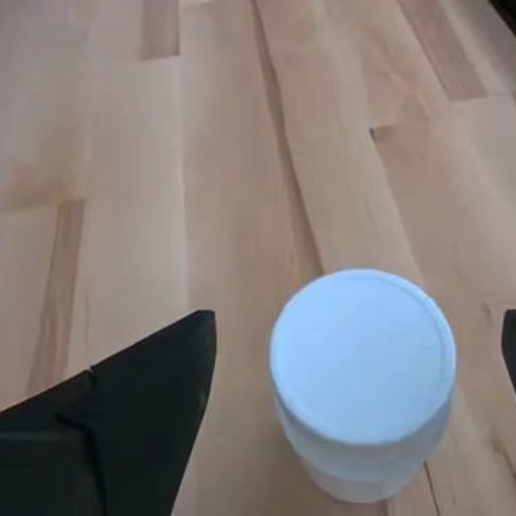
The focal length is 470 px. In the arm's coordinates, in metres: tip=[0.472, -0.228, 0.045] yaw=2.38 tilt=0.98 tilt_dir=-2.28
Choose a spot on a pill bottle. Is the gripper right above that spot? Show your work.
Pill bottle: at (363, 376)
Going straight down, the gripper lands at: (371, 336)
Offset right in the image ≈ -0.003 m
Offset up in the image ≈ -0.016 m
Image right, in the arm's axes = (cos(yaw), sin(yaw)) = (cos(2.38), sin(2.38)) = (-0.724, 0.690)
Image up, in the arm's axes = (-sin(yaw), cos(yaw)) = (-0.690, -0.724)
Move = offset right × image right + offset up × image up = -0.003 × (-0.724, 0.690) + (-0.016) × (-0.690, -0.724) = (0.013, 0.010) m
Goal = tip + move = (0.472, -0.228) + (0.013, 0.010) = (0.485, -0.218) m
Length of the move = √(0.013² + 0.010²) = 0.016 m
Lined up (within 0.02 m)? 0.016 < 0.02, so yes
